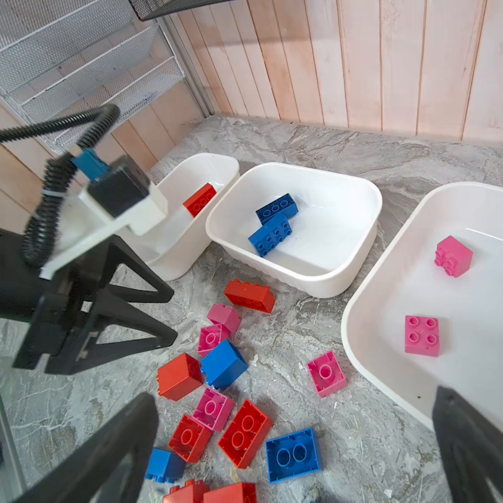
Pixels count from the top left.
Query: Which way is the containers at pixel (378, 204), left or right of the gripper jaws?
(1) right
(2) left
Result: 1
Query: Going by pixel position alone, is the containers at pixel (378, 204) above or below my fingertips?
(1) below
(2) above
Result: 2
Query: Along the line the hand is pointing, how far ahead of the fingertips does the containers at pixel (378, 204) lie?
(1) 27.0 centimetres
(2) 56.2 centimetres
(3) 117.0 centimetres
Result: 1
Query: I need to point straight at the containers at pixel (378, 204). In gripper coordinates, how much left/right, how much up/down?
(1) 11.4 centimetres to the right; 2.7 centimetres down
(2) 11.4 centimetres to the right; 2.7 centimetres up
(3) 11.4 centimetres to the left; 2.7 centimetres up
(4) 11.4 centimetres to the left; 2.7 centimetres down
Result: 1
